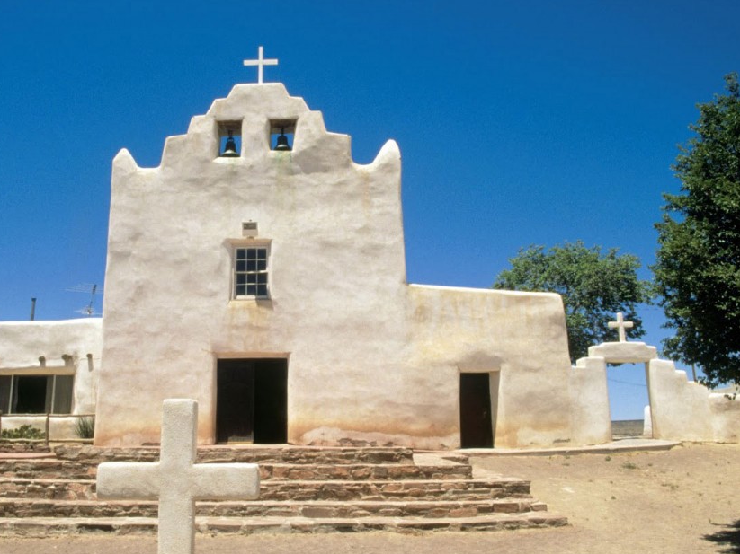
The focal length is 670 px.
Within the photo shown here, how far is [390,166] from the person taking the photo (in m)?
15.3

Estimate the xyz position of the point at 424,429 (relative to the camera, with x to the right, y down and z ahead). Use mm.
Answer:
(1142, 3232, 14242)

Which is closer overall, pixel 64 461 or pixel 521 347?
pixel 64 461

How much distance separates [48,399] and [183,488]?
16.1 meters

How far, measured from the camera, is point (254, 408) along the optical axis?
48.1 ft

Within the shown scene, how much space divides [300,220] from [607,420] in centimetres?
833

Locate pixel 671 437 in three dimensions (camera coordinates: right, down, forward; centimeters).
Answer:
(747, 402, 1721)

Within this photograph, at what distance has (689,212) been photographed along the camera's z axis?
8662 mm

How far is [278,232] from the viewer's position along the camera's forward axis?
14.8 meters

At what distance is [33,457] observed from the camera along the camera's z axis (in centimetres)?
1233

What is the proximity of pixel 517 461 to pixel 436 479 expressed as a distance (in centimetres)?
428

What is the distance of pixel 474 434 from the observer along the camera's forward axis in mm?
15491

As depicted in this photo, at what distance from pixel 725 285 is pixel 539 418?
8.06m

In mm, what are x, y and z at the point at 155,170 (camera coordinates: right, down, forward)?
(-4873, -2421, 14977)

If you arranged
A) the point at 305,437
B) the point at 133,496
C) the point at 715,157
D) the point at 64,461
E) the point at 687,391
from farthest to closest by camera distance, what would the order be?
the point at 687,391 → the point at 305,437 → the point at 64,461 → the point at 715,157 → the point at 133,496

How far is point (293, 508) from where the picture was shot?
30.3 ft

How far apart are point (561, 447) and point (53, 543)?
414 inches

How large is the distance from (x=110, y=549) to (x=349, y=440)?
6.57 meters

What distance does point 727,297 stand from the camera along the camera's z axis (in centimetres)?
752

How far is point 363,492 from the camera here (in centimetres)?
959

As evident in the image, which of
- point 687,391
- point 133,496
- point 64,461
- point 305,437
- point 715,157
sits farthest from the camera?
point 687,391

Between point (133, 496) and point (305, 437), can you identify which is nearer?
point (133, 496)

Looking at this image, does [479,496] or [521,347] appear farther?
[521,347]
